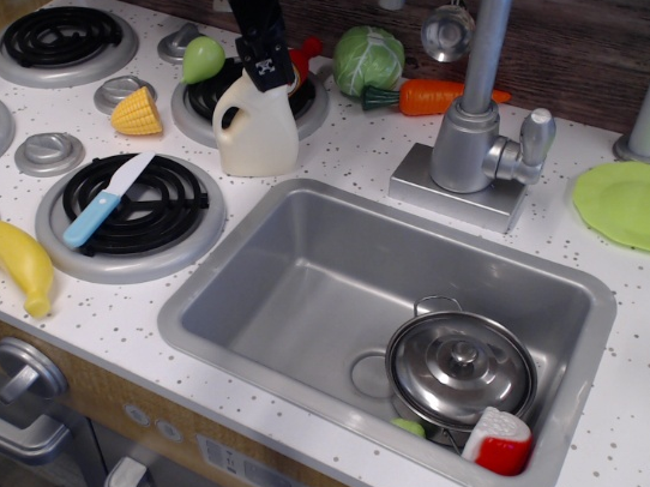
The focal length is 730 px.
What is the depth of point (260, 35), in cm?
42.7
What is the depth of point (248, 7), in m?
0.439
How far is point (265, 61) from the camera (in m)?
0.445
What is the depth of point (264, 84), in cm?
48.7
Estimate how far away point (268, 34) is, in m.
0.445
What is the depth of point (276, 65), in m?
0.474
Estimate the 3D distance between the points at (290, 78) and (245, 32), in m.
0.057
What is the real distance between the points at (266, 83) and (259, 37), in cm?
6.1
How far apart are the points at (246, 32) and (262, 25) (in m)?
0.010
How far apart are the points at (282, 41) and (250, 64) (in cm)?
2.5
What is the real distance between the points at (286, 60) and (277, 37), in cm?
1.9
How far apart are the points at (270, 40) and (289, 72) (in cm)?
3.4
